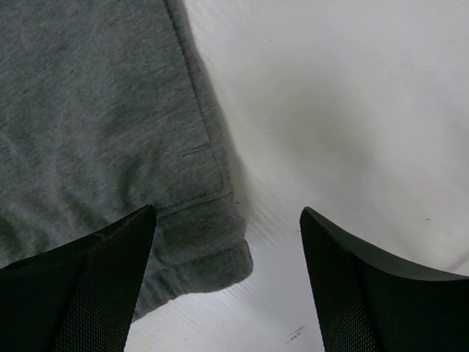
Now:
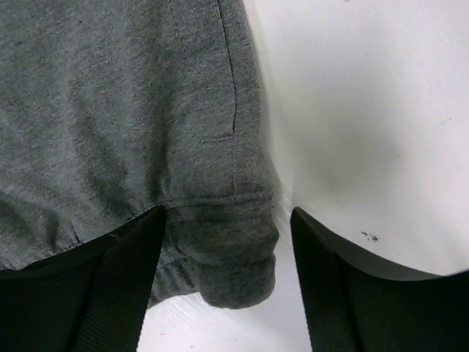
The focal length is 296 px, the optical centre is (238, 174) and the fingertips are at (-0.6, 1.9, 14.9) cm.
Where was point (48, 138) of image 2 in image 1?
[47, 163]
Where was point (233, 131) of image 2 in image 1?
[210, 140]
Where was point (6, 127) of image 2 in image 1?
[15, 156]
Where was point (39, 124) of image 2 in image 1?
[41, 152]
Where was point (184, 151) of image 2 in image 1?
[164, 167]
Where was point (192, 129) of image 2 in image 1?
[169, 147]
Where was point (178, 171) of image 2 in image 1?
[163, 183]
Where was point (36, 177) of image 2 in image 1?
[33, 196]
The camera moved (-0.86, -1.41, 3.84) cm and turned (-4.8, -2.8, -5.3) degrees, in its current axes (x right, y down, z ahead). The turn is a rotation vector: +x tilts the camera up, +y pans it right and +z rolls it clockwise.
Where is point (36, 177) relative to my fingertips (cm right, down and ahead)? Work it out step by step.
Same point in image 1: (33, 196)
Lens distortion: small
With the camera's turn undone = (33, 196) rotated by (4.8, 2.8, 5.3) degrees = (54, 153)
Shift in y = 153 - 177 = -24 px
Pixels from centre = 153 - 174 = -21 px
Depth = (focal length · move down - pixels from centre · move ahead) / shift = (296 · (-1.41) - (-21) · 3.84) / (-24) = (-417.36 - (-80.64)) / (-24) = -336.72 / (-24) = 14.0 cm
Right of the camera ≈ -9.7 cm
Down from the camera ≈ 0.1 cm
Offset = (right, down, depth) - fingertips = (-9.7, 0.1, 14.0) - (-0.6, 1.9, 14.9) = (-9.1, -1.8, -0.9) cm
Between the fingers? no
